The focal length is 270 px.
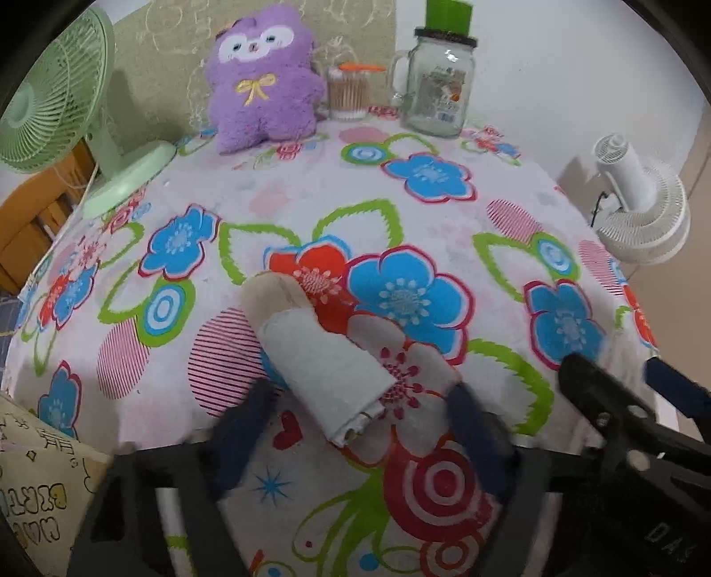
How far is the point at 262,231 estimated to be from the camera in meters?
0.18

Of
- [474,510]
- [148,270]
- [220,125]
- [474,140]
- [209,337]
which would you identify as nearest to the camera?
[474,510]

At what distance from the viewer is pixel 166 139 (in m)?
0.31

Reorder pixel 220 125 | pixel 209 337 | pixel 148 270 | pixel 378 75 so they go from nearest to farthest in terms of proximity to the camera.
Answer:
pixel 209 337, pixel 148 270, pixel 220 125, pixel 378 75

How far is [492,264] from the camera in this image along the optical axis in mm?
162

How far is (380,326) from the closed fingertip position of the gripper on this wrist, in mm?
30

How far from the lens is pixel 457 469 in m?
0.10

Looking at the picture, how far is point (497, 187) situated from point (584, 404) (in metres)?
0.22

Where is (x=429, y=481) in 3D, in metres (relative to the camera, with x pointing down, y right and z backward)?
(0.074, 0.031, -0.098)

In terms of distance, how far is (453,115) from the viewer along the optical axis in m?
0.24

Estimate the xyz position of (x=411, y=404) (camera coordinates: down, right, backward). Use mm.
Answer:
(43, 24, -117)

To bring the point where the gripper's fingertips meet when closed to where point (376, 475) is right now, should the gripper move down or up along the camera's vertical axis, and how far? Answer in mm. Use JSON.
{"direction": "down", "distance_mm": 35}

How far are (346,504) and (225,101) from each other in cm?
35.7

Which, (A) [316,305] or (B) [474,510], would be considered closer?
(B) [474,510]

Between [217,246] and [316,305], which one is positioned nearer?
[316,305]

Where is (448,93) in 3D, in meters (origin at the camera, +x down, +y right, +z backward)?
(-0.240, 0.099, -0.219)

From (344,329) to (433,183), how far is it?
0.16 metres

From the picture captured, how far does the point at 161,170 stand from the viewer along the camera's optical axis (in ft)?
0.83

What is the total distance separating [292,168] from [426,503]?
266mm

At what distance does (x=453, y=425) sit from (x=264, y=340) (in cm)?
9.0

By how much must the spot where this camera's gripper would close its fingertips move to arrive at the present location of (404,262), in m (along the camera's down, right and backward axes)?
(-0.063, 0.028, -0.030)

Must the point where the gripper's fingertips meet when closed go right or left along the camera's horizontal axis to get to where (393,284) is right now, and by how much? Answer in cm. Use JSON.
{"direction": "right", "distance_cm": 2.0}

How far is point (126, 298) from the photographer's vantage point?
0.15 metres

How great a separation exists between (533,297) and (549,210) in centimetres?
12.8

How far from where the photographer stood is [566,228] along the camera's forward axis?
19.2cm

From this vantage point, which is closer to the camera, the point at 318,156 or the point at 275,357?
the point at 275,357

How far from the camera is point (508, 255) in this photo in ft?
0.55
